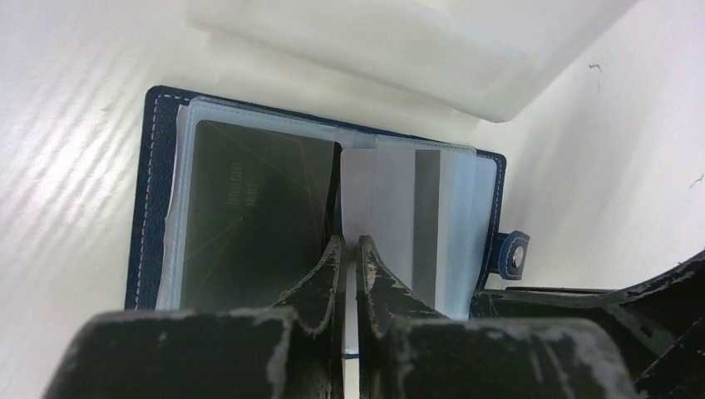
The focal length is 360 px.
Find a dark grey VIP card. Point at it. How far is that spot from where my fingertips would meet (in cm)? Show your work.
Where the fingertips would meet: pixel (353, 245), depth ≈ 14.9 cm
Dark grey VIP card: pixel (265, 172), depth ≈ 13.5 cm
Ahead = object depth - fingertip depth = 13.5 - 14.9 = -1.4 cm
Right of the fingertips ≈ -3.3 cm
Down from the fingertips ≈ -2.9 cm
Distance = sqrt(ahead^2 + right^2 + down^2) = sqrt((-1.4)^2 + (-3.3)^2 + (-2.9)^2) = 4.6 cm
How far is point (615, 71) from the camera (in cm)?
20.6
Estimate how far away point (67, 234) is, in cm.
11.8
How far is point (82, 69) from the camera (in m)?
0.113
